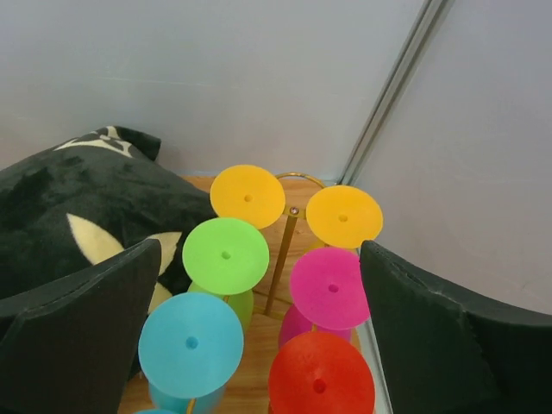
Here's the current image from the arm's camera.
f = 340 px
fingertip-to-pillow at pixel [90, 196] distance ... 14.5in
